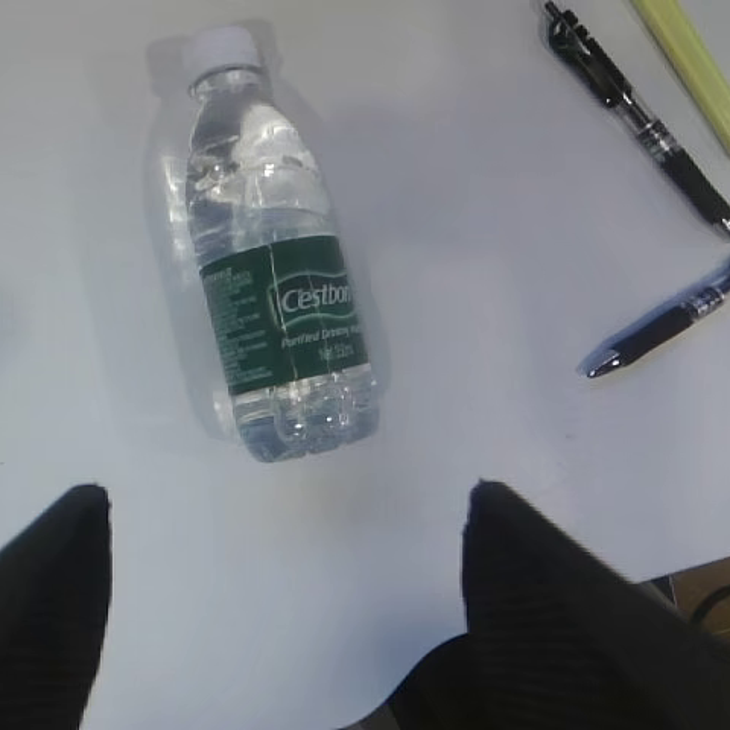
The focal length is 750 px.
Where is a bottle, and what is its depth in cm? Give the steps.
Pixel: (301, 387)
Edges: (197, 257), (333, 224)
Span in the image = sqrt((333 - 197)^2 + (257 - 224)^2) = 140 px
Actual span ≈ 5.6 cm
Depth = focal length * actual span / span in the image = 750 * 5.6 / 140 = 30.0 cm
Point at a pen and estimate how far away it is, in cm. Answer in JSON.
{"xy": [572, 44], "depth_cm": 35.2}
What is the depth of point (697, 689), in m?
0.07
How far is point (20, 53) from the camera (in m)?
0.34
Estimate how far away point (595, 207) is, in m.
0.36
